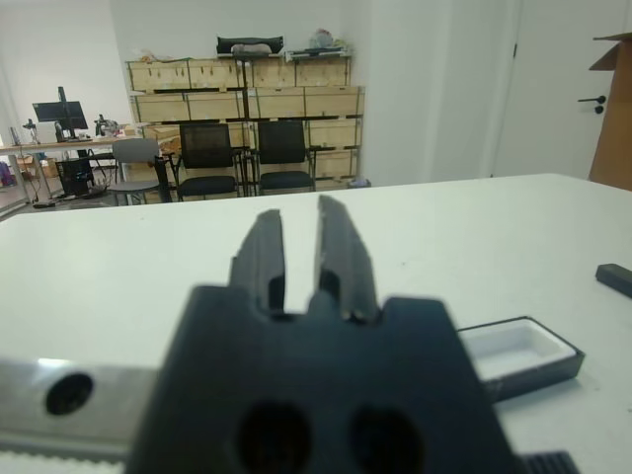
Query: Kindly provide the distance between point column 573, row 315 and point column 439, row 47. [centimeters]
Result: about 266.3 cm
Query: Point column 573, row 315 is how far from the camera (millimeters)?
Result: about 268 mm
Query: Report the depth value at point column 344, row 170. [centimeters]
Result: about 283.7 cm
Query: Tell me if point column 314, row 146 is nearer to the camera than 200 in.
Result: yes
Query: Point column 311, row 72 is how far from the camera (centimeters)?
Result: about 272.2 cm
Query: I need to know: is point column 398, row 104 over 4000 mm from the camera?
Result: no
